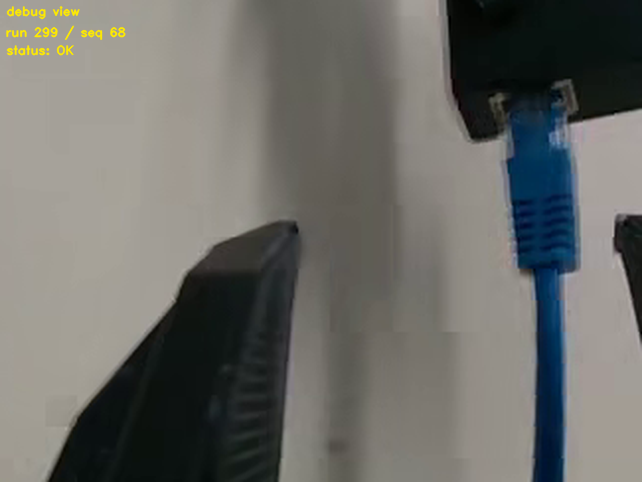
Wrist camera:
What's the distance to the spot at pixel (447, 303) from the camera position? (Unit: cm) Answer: About 24.2 centimetres from the camera.
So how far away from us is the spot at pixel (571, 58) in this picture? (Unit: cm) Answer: The depth is 14.0 centimetres.
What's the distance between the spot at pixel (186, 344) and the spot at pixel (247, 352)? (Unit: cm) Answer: ~0.5 centimetres
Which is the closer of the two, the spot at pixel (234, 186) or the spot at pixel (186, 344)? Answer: The spot at pixel (186, 344), it seems.
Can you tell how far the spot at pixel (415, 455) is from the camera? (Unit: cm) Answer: Somewhere near 21.0 centimetres.
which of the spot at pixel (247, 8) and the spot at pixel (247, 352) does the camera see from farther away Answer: The spot at pixel (247, 8) is the farther one.
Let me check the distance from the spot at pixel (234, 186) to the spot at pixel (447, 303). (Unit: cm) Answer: I'd say 7.5 centimetres.
